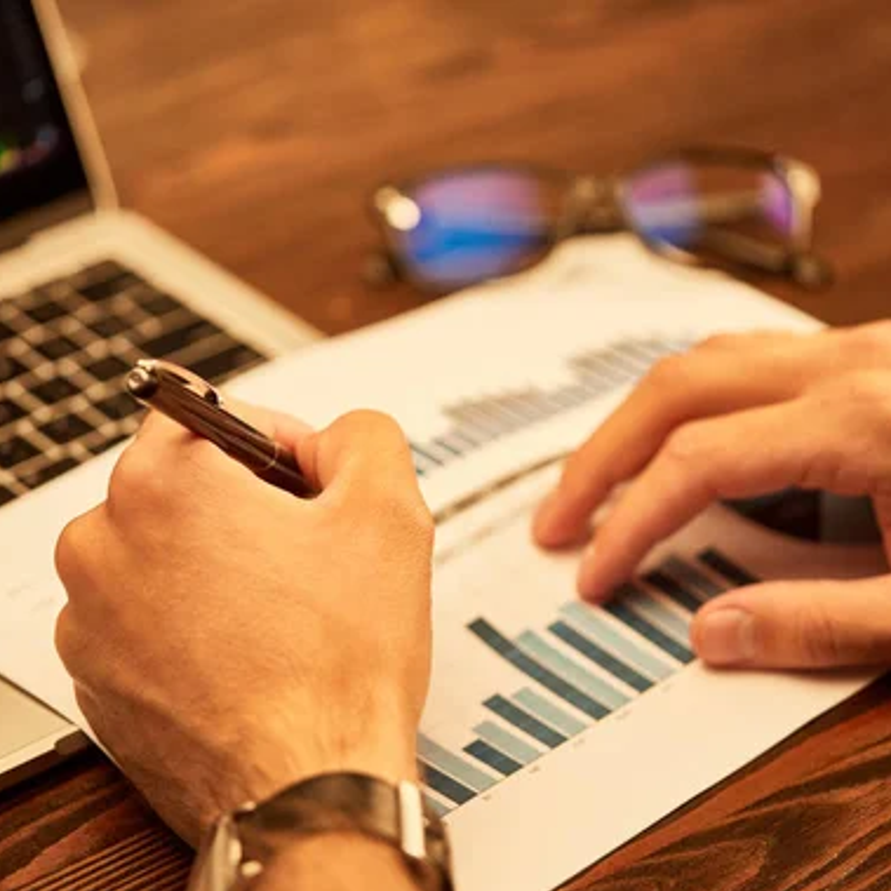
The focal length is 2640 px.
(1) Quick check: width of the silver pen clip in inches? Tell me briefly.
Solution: Close to 0.2 inches.
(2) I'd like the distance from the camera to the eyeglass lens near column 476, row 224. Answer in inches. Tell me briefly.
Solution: Somewhere near 33.4 inches.
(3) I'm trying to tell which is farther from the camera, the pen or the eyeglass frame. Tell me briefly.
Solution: That would be the eyeglass frame.
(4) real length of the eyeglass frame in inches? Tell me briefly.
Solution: It comes to about 5.5 inches.
